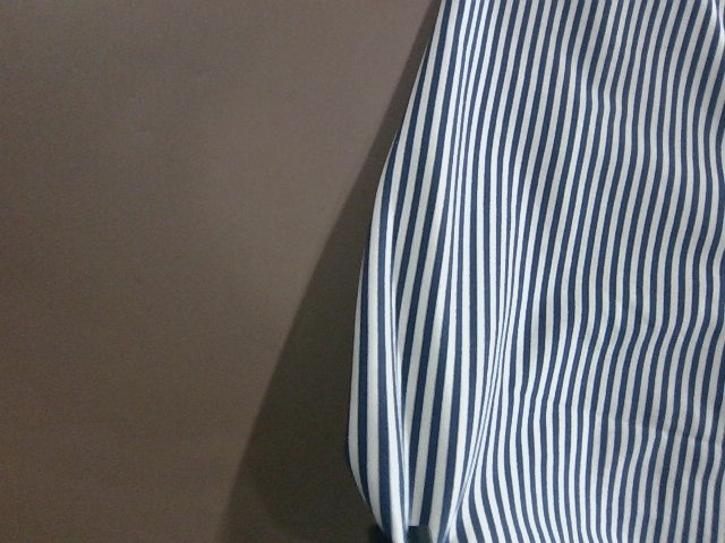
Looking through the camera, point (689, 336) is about 240mm away.
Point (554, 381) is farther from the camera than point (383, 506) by 70mm.
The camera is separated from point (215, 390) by 211mm.
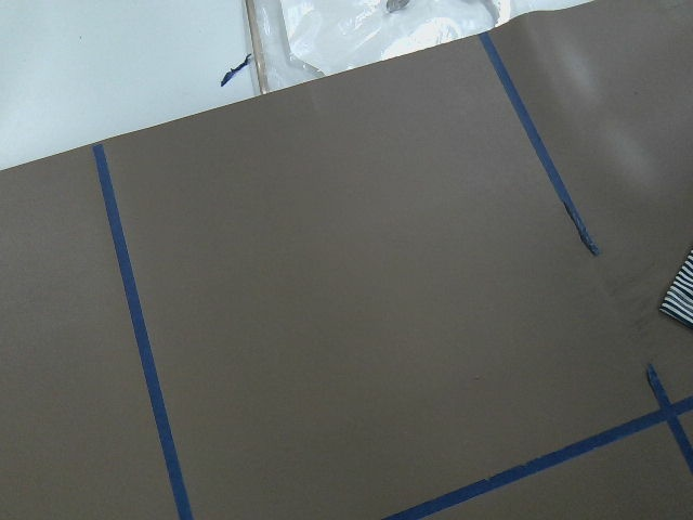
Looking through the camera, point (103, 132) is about 585mm away.
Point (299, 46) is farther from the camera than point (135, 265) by 173mm.
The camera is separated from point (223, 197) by 467mm.
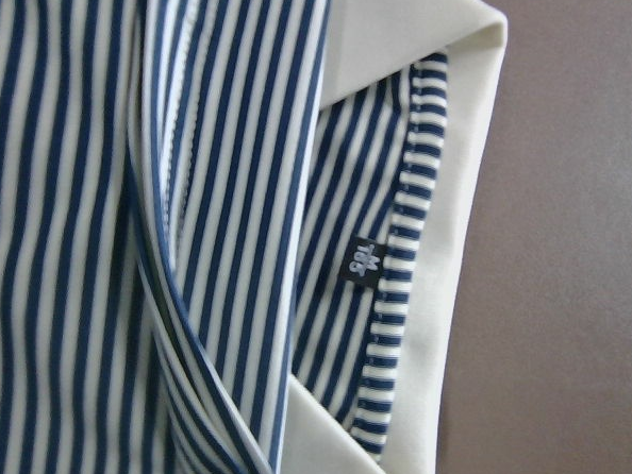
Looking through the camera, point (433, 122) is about 153mm away.
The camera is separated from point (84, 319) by 130mm.
